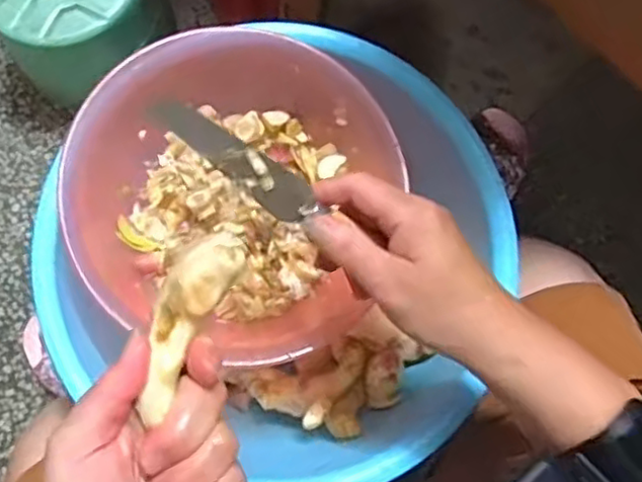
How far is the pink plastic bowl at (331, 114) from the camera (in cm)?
52.5
